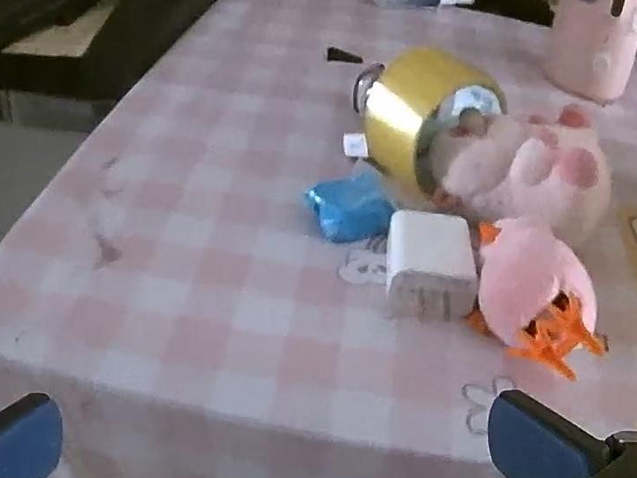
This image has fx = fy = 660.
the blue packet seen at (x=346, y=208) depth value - 35.9 cm
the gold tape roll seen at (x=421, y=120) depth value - 35.1 cm
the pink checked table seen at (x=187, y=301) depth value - 32.4 cm
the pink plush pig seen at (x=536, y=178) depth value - 33.7 cm
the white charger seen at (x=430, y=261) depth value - 32.0 cm
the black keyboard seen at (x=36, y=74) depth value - 53.4 cm
